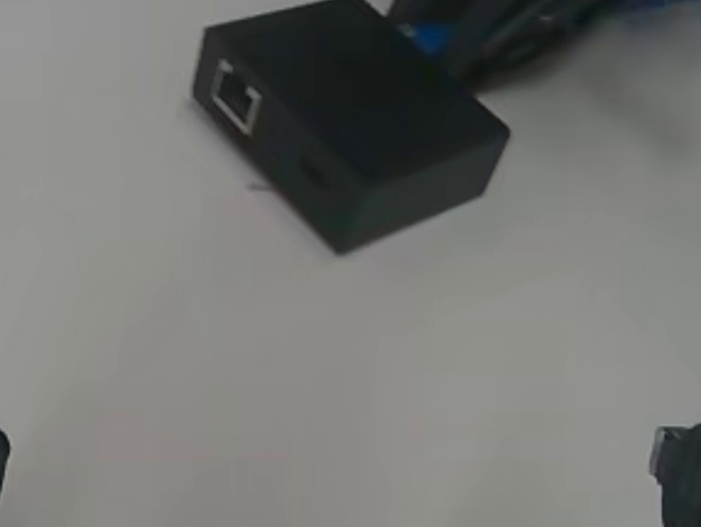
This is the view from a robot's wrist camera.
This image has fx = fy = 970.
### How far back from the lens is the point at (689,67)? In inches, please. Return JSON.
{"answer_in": 11.3}

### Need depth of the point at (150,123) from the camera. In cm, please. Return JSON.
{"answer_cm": 22.2}

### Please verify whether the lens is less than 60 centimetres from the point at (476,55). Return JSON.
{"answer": true}

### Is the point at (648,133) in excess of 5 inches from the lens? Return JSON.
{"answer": true}

